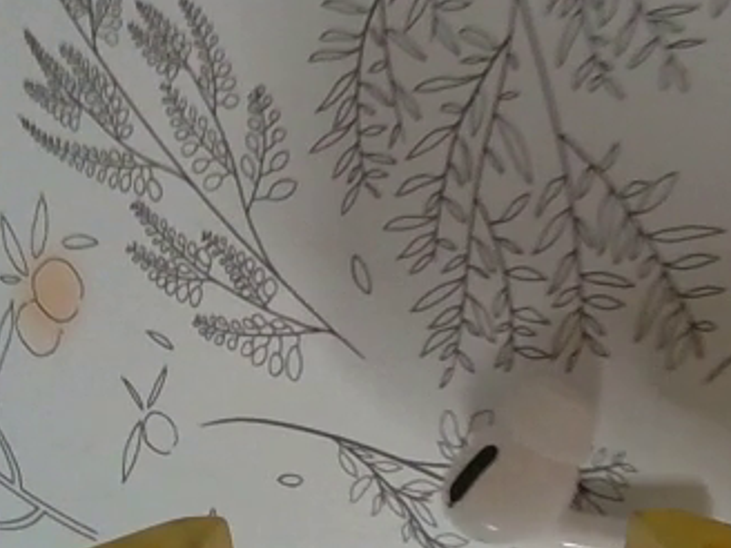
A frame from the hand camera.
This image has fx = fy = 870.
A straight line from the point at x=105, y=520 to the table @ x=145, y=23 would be 8.1 centimetres long.
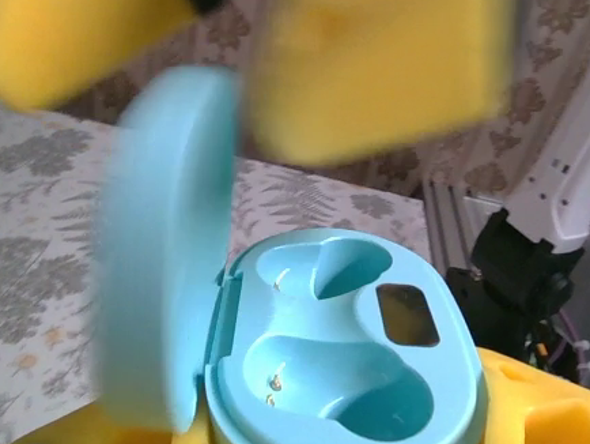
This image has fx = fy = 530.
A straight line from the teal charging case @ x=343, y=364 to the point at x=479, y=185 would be 78.0 centimetres long.
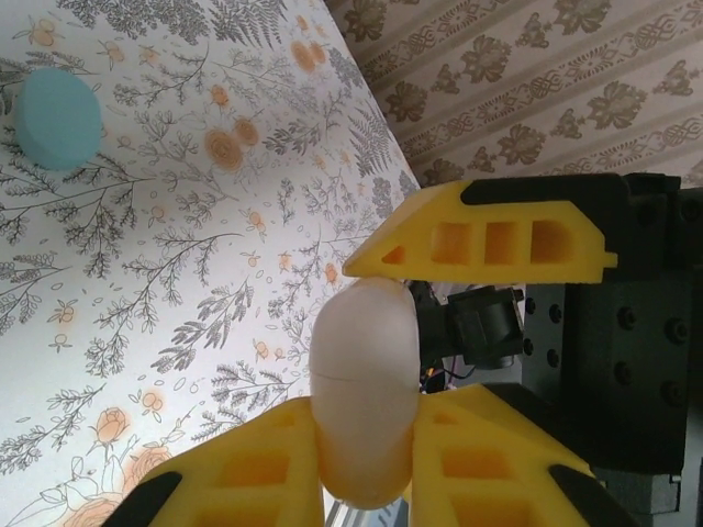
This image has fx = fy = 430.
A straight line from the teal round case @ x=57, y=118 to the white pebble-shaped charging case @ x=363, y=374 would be 26.7 centimetres long.
